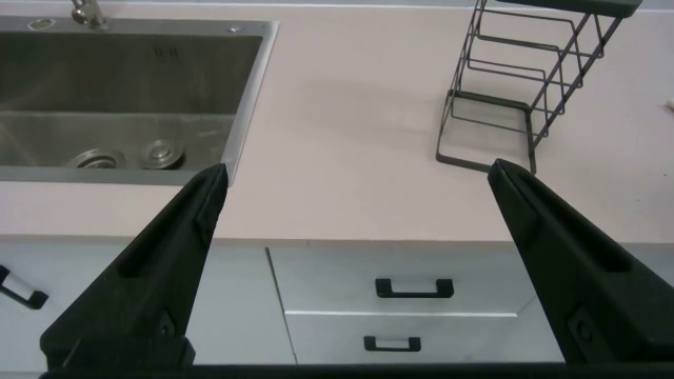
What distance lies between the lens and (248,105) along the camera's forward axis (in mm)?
471

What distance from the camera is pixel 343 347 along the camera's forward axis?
2.115 ft

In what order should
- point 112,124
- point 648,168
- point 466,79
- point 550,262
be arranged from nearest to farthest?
point 550,262 < point 648,168 < point 466,79 < point 112,124

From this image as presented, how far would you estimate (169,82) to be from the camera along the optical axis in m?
0.665

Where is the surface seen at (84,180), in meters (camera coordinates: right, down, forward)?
(-0.277, -0.015, 0.376)

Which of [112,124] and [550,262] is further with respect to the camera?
[112,124]

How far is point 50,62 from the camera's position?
638 millimetres

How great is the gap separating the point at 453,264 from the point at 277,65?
1.298ft

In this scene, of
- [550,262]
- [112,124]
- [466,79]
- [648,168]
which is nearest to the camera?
[550,262]

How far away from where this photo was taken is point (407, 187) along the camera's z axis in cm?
38.0

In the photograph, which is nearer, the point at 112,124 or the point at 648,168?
the point at 648,168

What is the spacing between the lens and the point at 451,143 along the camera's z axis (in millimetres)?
431

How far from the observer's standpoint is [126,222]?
34.3cm

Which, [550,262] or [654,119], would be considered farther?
[654,119]

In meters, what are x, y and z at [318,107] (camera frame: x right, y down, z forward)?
(-0.024, -0.118, 0.474)

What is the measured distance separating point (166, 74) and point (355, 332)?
58.7cm

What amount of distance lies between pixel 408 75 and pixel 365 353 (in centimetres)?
51.9

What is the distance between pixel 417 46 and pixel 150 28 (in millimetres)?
482

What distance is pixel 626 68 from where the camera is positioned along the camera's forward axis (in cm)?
57.4

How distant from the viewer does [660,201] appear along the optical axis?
378mm

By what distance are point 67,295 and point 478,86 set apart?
2.141 feet

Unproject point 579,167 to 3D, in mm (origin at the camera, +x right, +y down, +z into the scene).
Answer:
(294, -31, 410)

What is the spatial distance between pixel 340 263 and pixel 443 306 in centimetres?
20.4
